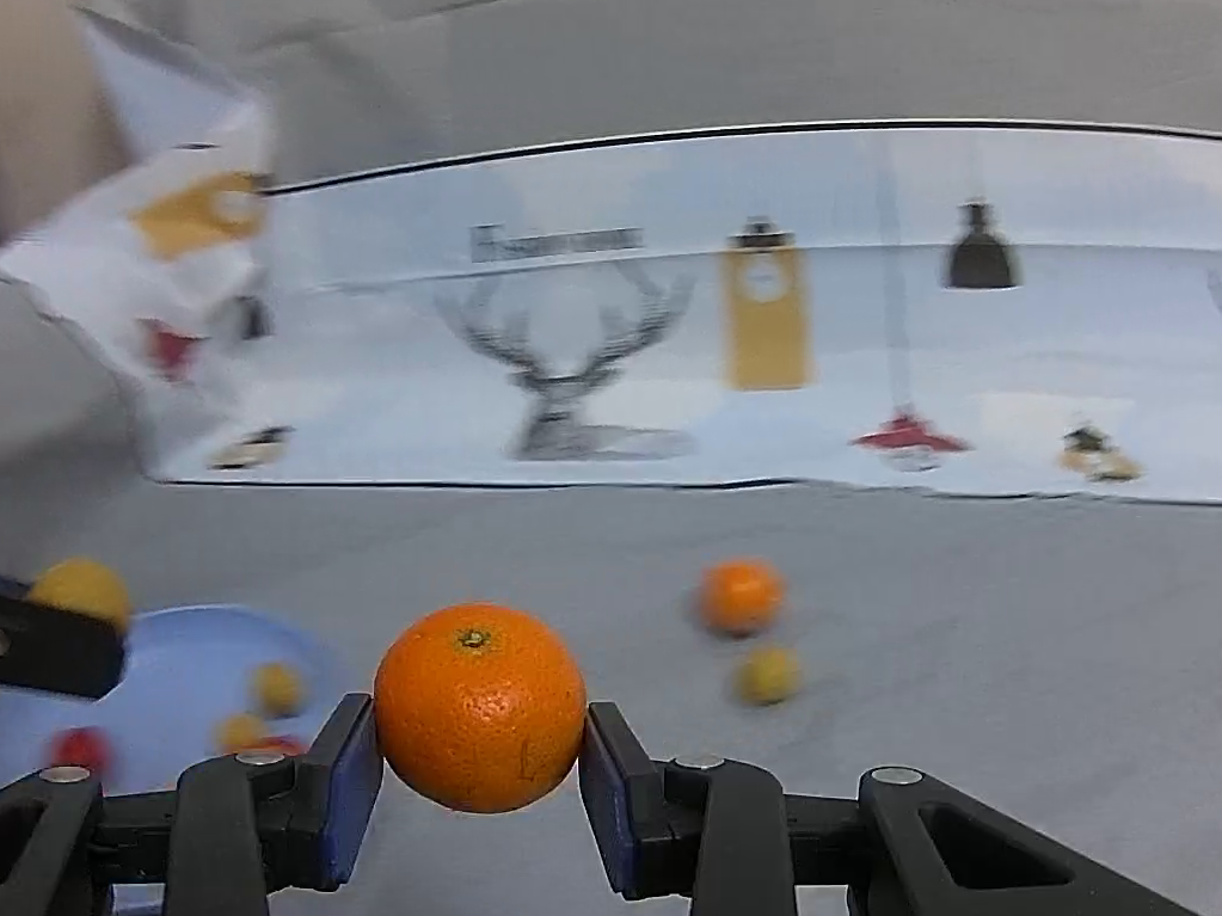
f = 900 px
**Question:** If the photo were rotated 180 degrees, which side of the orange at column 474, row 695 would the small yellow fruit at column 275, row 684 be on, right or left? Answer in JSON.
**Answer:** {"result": "right"}

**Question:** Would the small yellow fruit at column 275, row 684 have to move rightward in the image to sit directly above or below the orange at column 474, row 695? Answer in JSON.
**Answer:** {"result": "yes"}

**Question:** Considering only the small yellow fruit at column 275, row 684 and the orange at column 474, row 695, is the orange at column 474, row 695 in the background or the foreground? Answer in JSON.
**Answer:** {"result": "the foreground"}

